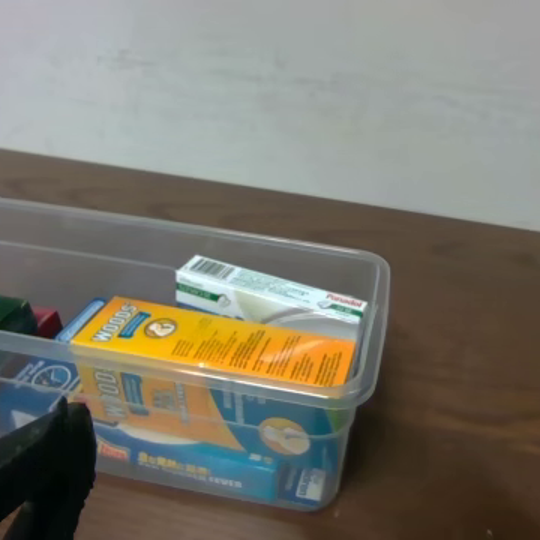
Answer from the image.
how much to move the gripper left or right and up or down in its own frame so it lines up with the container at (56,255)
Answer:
left: 199 mm; down: 64 mm
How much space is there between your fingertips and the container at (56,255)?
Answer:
roughly 321 mm
